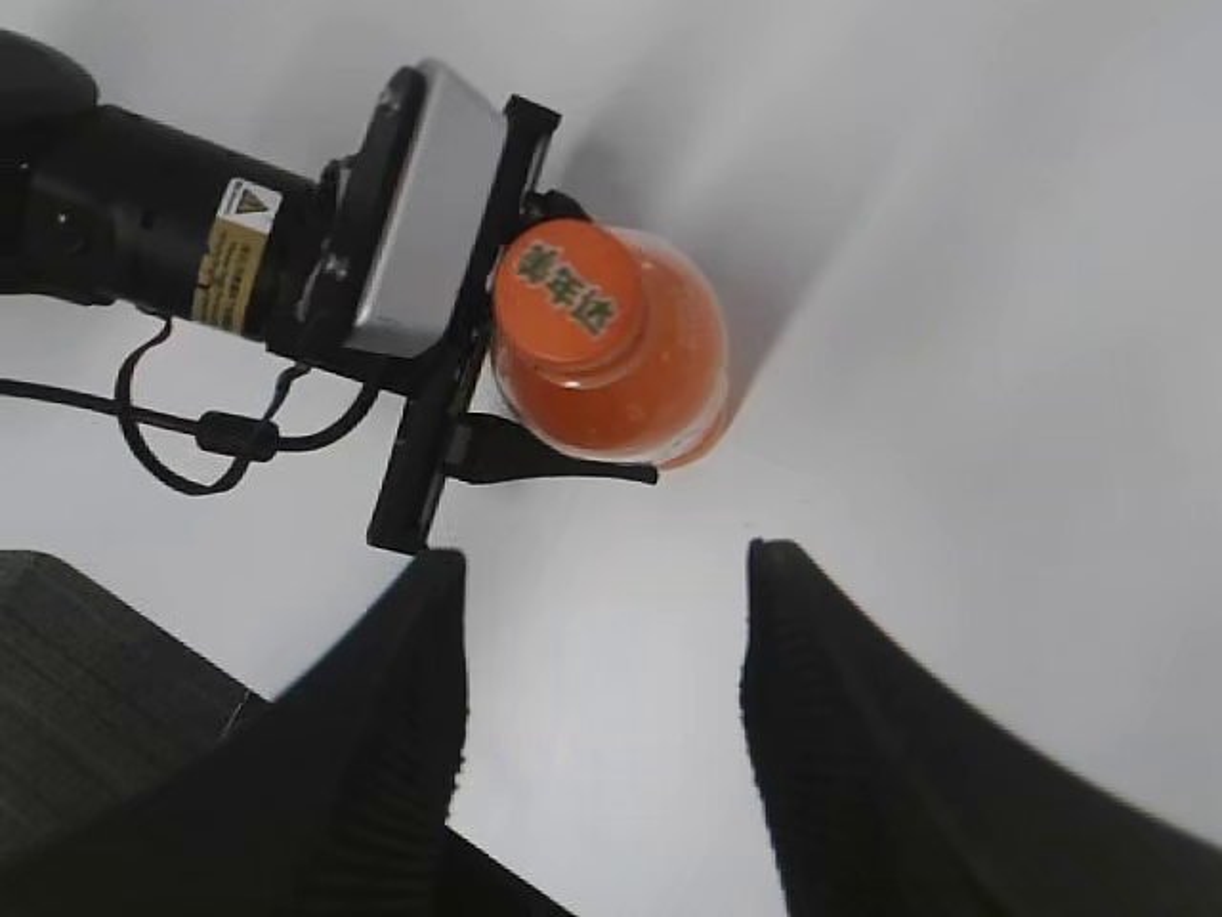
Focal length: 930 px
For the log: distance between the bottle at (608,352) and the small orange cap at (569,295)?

1.3 centimeters.

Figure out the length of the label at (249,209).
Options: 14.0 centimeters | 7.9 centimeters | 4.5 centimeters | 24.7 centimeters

4.5 centimeters

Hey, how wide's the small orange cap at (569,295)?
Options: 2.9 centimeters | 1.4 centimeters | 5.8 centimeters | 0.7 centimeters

2.9 centimeters

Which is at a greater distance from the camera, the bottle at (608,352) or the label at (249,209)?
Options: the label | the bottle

the label

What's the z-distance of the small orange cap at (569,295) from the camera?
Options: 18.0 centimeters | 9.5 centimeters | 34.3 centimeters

18.0 centimeters

